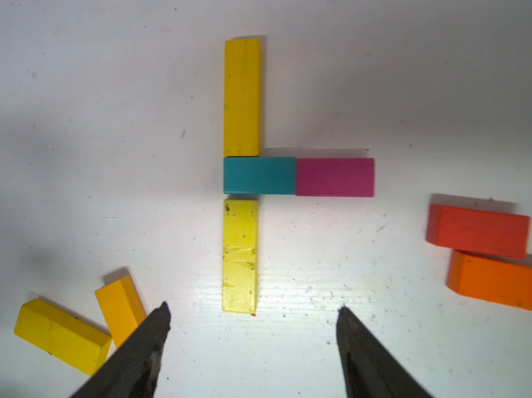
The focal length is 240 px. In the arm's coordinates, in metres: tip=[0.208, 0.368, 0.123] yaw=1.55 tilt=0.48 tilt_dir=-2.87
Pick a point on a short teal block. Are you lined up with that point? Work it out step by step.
Short teal block: at (258, 176)
Spot straight below the gripper: (266, 247)
Gap right in the picture ≈ -0.005 m
Gap up in the picture ≈ 0.058 m
Picture right, in the arm's axes = (cos(yaw), sin(yaw)) = (cos(1.55), sin(1.55)) = (0.021, 1.000)
Picture up, in the arm's axes = (-sin(yaw), cos(yaw)) = (-1.000, 0.021)
Move = gap right · picture right + gap up · picture up = -0.005 · (0.021, 1.000) + 0.058 · (-1.000, 0.021) = (-0.058, -0.004) m
Goal = tip + move = (0.208, 0.368) + (-0.058, -0.004) = (0.150, 0.364) m
Length of the move = √((-0.058)² + (-0.004)²) = 0.058 m
Lined up (within 0.02 m)? 0.058 ≥ 0.02, so no
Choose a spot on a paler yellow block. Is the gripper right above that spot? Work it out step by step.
Paler yellow block: at (240, 256)
Spot straight below the gripper: (266, 247)
Gap right in the picture ≈ -0.021 m
Gap up in the picture ≈ -0.004 m
Picture right, in the arm's axes = (cos(yaw), sin(yaw)) = (cos(1.55), sin(1.55)) = (0.021, 1.000)
Picture up, in the arm's axes = (-sin(yaw), cos(yaw)) = (-1.000, 0.021)
Move = gap right · picture right + gap up · picture up = -0.021 · (0.021, 1.000) + (-0.004) · (-1.000, 0.021) = (0.004, -0.021) m
Goal = tip + move = (0.208, 0.368) + (0.004, -0.021) = (0.212, 0.347) m
Length of the move = √(0.004² + (-0.021)²) = 0.021 m
Lined up (within 0.02 m)? 0.021 ≥ 0.02, so no
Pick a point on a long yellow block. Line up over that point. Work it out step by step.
Long yellow block: at (242, 98)
Spot straight below the gripper: (266, 247)
Gap right in the picture ≈ -0.019 m
Gap up in the picture ≈ 0.118 m
Picture right, in the arm's axes = (cos(yaw), sin(yaw)) = (cos(1.55), sin(1.55)) = (0.021, 1.000)
Picture up, in the arm's axes = (-sin(yaw), cos(yaw)) = (-1.000, 0.021)
Move = gap right · picture right + gap up · picture up = -0.019 · (0.021, 1.000) + 0.118 · (-1.000, 0.021) = (-0.118, -0.017) m
Goal = tip + move = (0.208, 0.368) + (-0.118, -0.017) = (0.090, 0.351) m
Length of the move = √((-0.118)² + (-0.017)²) = 0.119 m
Lined up to begin with (within 0.02 m)? 0.119 ≥ 0.02, so no
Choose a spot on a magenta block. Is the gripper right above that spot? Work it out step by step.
Magenta block: at (335, 177)
Spot straight below the gripper: (266, 247)
Gap right in the picture ≈ 0.055 m
Gap up in the picture ≈ 0.058 m
Picture right, in the arm's axes = (cos(yaw), sin(yaw)) = (cos(1.55), sin(1.55)) = (0.021, 1.000)
Picture up, in the arm's axes = (-sin(yaw), cos(yaw)) = (-1.000, 0.021)
Move = gap right · picture right + gap up · picture up = 0.055 · (0.021, 1.000) + 0.058 · (-1.000, 0.021) = (-0.057, 0.056) m
Goal = tip + move = (0.208, 0.368) + (-0.057, 0.056) = (0.151, 0.424) m
Length of the move = √((-0.057)² + 0.056²) = 0.080 m
Lined up (within 0.02 m)? 0.080 ≥ 0.02, so no
